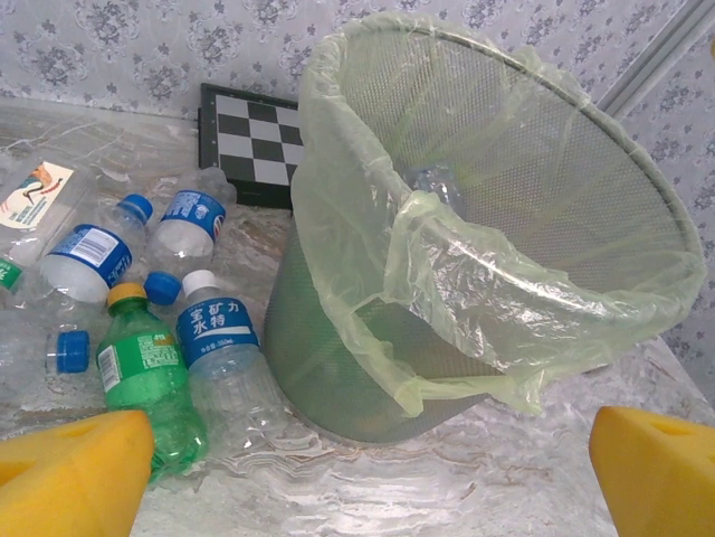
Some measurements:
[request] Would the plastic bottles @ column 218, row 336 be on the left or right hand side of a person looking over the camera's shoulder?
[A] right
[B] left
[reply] B
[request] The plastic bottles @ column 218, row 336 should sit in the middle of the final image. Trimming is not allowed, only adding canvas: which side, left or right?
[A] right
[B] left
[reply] B
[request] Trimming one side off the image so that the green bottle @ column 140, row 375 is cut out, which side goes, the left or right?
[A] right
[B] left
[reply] B
